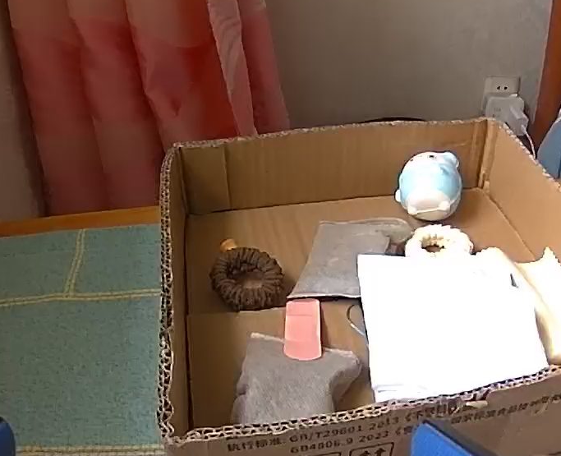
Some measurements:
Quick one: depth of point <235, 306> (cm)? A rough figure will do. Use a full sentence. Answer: The estimated depth of point <235, 306> from the camera is 37 centimetres.
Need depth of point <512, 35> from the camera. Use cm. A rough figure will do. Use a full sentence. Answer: Measured from the camera, point <512, 35> is 122 centimetres away.
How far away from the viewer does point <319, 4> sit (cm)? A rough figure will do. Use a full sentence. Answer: The distance between the camera and point <319, 4> comes out to 113 centimetres.
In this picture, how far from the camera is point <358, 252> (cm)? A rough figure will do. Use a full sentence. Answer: Measured from the camera, point <358, 252> is 39 centimetres away.
